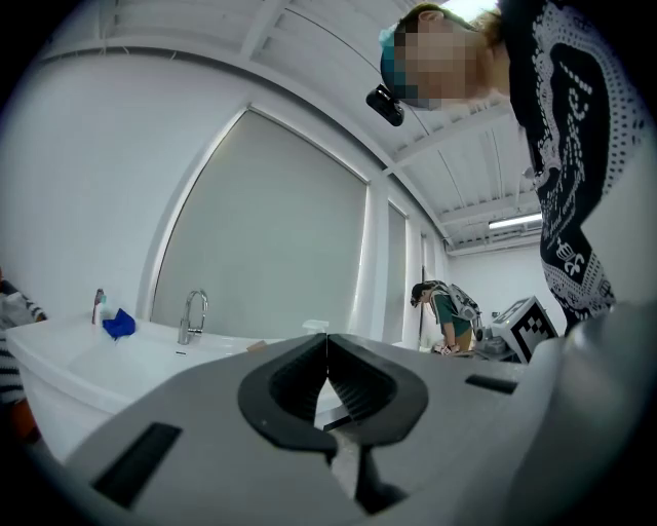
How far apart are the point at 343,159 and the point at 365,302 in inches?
63.33

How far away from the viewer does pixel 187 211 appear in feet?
2.353

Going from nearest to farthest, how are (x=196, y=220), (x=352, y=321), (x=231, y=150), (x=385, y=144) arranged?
1. (x=196, y=220)
2. (x=231, y=150)
3. (x=352, y=321)
4. (x=385, y=144)

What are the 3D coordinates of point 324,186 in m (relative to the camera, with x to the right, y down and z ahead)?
(-0.031, -0.714, 1.421)

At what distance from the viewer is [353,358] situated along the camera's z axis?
0.228 feet

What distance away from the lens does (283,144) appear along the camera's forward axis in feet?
3.894

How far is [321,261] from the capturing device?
1297 mm

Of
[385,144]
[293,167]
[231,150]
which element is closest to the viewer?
[231,150]

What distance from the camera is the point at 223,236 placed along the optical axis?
0.848m

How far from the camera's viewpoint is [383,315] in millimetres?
1467

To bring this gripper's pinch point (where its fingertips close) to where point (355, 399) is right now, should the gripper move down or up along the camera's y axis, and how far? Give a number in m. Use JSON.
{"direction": "down", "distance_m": 0.020}

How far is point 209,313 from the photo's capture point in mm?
743

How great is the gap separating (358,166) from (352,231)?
0.856 metres

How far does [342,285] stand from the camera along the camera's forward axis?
141.3 centimetres

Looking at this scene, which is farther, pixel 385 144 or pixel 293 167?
pixel 385 144

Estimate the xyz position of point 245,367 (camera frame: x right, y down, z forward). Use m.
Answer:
(-0.036, 0.047, 0.055)

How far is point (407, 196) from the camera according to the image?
2.249m

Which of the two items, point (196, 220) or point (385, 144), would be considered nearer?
point (196, 220)

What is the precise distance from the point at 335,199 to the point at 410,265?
1.611 m

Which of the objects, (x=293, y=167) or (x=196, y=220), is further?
(x=293, y=167)

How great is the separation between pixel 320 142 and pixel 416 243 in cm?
202.2

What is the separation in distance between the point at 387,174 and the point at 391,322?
6.468 feet

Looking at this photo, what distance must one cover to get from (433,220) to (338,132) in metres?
2.422

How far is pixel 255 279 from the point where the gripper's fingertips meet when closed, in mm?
965

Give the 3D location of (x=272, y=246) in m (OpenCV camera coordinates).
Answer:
(-0.388, -0.096, 1.044)

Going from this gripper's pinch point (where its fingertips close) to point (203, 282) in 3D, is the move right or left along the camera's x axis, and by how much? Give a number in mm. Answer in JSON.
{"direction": "left", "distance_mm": 724}

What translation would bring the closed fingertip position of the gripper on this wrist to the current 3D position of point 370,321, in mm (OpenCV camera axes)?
(385, 521, 1257)
